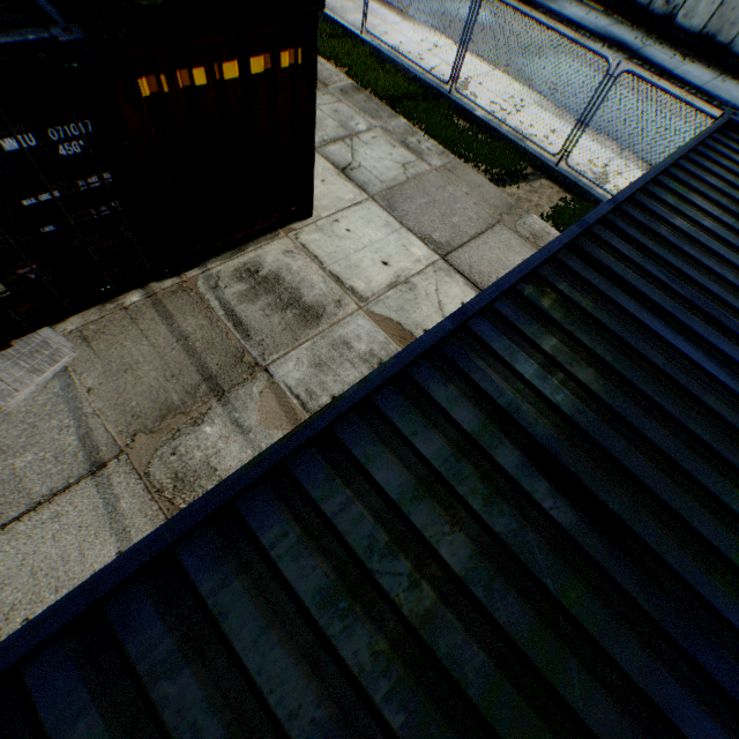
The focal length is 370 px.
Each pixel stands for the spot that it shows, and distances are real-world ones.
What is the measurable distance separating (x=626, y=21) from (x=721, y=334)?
22.2 metres

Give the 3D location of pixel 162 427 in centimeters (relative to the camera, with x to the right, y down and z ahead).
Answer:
(-264, 74, 471)

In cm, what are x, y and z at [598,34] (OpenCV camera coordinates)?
(943, -1380, 1520)

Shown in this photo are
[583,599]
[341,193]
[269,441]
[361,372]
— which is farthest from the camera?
[341,193]

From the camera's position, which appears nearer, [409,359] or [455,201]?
[409,359]

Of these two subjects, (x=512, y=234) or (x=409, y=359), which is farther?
(x=512, y=234)

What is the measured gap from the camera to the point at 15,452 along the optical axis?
4316mm

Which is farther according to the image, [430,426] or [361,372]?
[361,372]

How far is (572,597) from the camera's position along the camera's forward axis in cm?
178

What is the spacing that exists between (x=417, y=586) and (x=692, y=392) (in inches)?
91.7

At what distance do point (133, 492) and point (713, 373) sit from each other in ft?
18.5

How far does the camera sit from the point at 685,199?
152 inches

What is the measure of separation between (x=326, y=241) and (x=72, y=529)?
18.1ft

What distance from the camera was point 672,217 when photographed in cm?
362

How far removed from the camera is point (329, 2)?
12.4 meters

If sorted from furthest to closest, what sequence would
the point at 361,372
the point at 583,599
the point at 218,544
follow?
the point at 361,372 → the point at 583,599 → the point at 218,544

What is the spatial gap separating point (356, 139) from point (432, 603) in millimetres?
9500

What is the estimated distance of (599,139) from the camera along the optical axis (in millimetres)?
10562

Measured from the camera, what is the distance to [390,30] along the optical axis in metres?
12.1

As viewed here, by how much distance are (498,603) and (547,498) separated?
0.61 meters

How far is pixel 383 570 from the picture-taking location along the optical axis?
1.71m

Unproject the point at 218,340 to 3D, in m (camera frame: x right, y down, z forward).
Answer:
(-2.23, -0.44, 5.46)

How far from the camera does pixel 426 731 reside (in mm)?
1457
